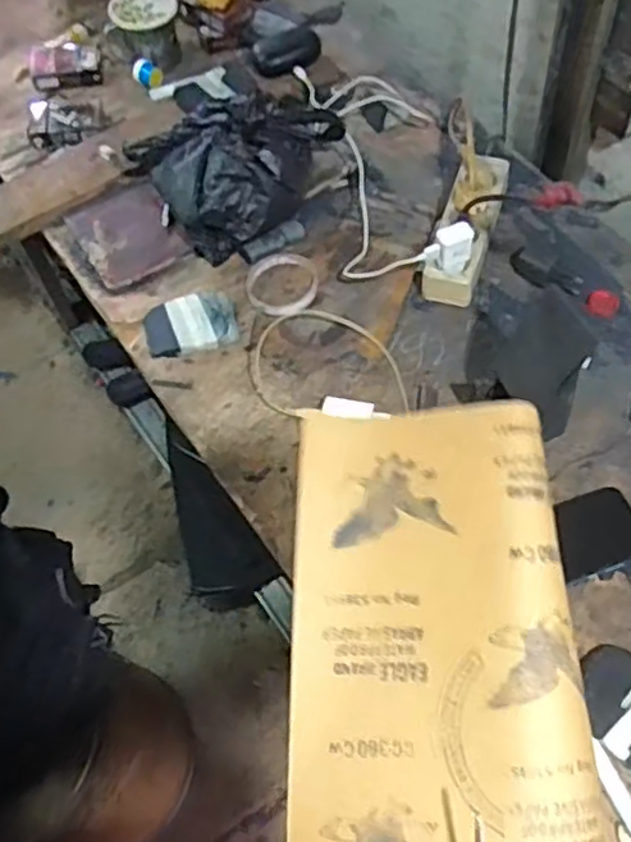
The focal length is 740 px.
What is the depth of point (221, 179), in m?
0.824
